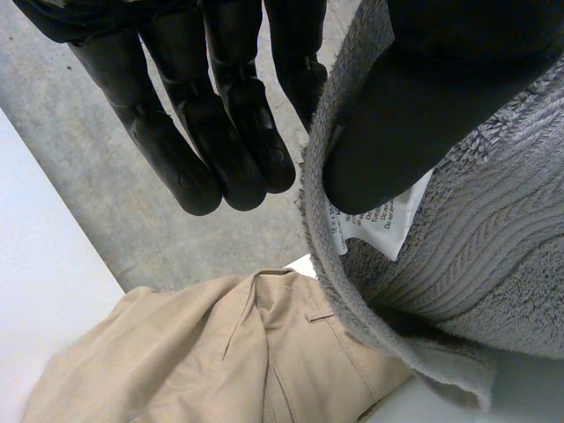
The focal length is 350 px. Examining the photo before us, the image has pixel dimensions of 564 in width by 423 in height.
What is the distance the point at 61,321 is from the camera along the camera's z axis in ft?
1.428

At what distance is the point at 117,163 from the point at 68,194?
9.7cm

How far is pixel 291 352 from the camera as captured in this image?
12.16 inches

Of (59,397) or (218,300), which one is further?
(218,300)

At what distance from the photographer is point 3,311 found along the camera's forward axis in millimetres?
374

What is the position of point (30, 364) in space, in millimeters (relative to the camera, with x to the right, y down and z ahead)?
(-270, 161, 367)

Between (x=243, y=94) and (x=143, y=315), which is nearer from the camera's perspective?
(x=243, y=94)

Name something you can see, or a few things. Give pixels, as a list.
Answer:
- towel (493,263)

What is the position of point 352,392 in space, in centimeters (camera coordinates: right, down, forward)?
(5.6, 14.2, 27.3)

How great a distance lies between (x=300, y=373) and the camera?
0.289m

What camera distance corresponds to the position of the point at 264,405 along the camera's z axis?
268mm

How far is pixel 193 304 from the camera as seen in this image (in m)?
0.356

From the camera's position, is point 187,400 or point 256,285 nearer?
point 187,400

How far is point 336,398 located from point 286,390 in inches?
1.55

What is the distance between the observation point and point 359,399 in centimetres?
27.0

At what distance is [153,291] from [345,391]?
0.225 metres

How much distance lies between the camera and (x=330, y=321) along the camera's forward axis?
33.0 cm

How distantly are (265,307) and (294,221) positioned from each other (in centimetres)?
29.8
